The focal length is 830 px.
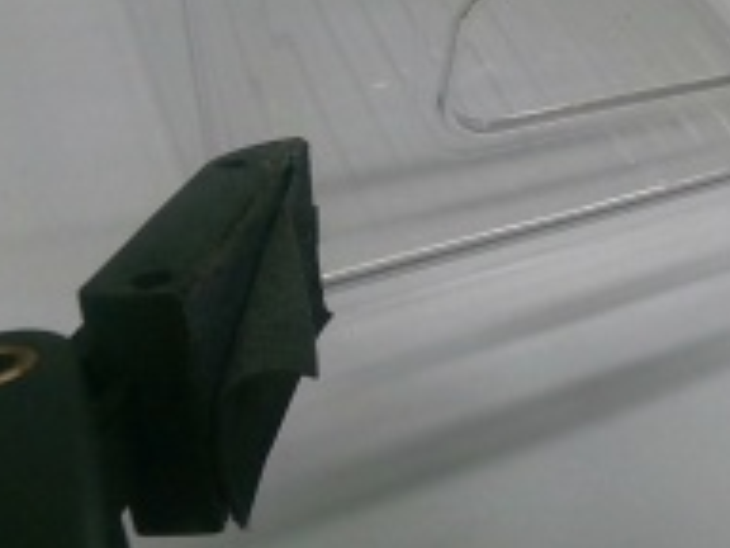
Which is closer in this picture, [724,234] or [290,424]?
[290,424]

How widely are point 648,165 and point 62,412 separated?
0.152m

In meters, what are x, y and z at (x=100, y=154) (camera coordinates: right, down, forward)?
(-0.052, -0.024, 0.178)

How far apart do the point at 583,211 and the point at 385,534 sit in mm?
83

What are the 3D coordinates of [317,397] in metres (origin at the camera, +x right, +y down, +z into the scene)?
(-0.008, 0.022, 0.150)

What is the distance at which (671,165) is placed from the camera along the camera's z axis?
188 mm

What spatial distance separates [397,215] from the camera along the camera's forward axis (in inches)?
6.85

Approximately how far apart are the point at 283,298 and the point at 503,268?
8.2cm

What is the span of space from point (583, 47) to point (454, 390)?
0.350ft

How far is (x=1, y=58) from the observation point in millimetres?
192

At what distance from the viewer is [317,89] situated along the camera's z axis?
0.123 meters

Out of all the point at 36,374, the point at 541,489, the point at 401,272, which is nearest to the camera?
the point at 36,374

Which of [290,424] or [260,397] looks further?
[290,424]

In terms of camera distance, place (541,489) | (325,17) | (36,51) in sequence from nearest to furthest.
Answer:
(325,17)
(541,489)
(36,51)

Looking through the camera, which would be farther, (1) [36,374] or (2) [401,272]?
(2) [401,272]

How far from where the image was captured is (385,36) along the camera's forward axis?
118 millimetres

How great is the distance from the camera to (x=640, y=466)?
14.5 centimetres

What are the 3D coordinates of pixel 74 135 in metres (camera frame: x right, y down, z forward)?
(-0.057, -0.028, 0.181)

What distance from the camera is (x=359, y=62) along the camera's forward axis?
12.1 cm

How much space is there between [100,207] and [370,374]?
0.204 ft

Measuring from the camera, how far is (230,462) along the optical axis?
0.084 metres

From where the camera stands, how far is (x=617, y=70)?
8.07 inches

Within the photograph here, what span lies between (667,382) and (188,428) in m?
0.107
